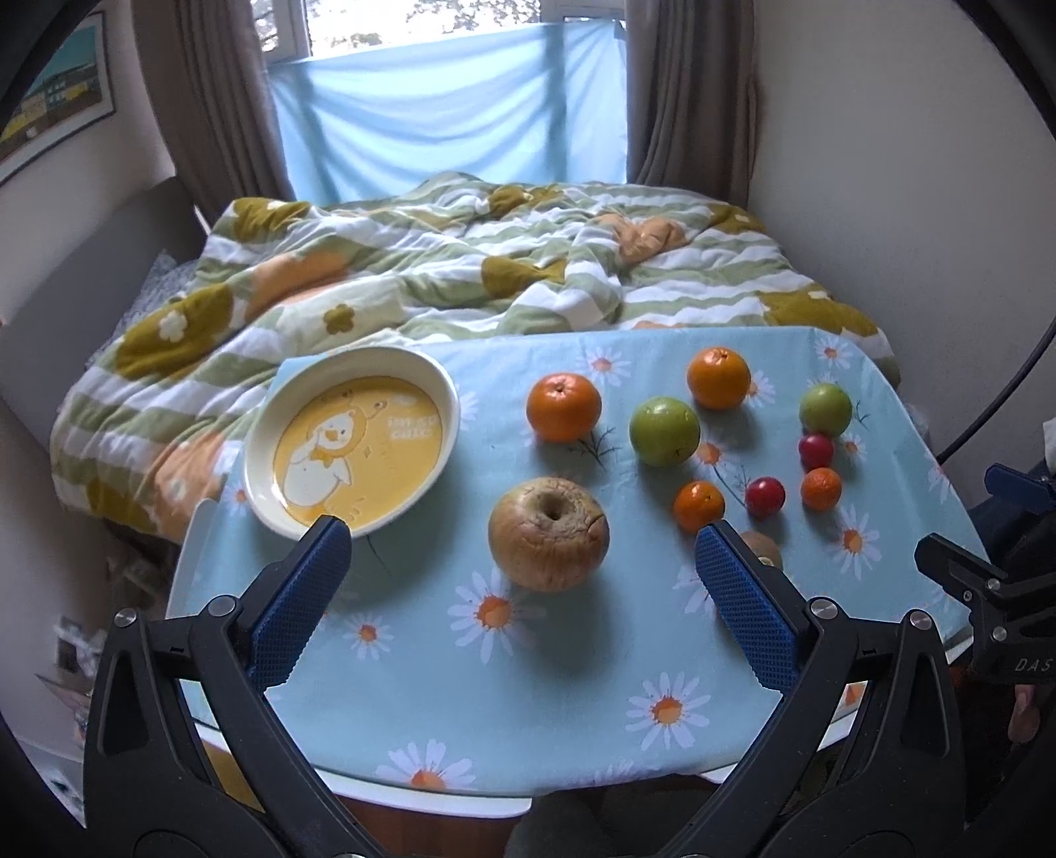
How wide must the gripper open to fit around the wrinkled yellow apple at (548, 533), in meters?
0.069 m, roughly.
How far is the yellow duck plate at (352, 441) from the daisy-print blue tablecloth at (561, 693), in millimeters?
I get 259 mm.
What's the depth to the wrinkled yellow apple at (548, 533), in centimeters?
The camera is 21.2 cm from the wrinkled yellow apple at (548, 533).
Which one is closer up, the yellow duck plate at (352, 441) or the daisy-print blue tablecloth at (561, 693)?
The daisy-print blue tablecloth is the nearer one.
